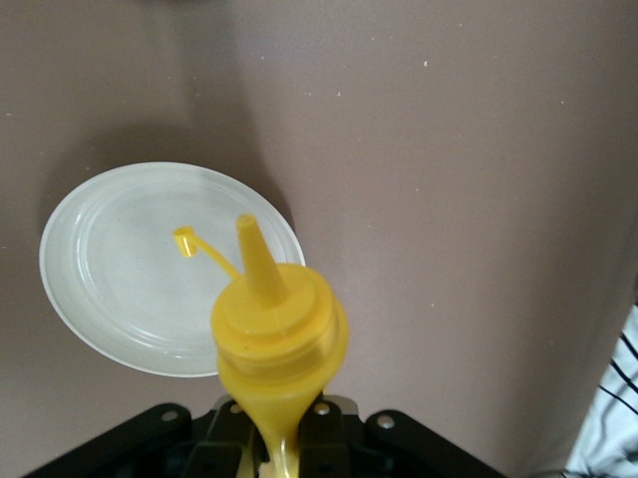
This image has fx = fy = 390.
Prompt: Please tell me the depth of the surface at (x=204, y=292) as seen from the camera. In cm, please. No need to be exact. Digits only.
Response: 33

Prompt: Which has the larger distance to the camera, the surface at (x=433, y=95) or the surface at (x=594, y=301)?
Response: surface at (x=594, y=301)

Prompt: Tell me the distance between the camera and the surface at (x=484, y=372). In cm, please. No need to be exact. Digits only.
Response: 44

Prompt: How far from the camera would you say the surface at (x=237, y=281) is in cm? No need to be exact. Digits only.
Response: 13

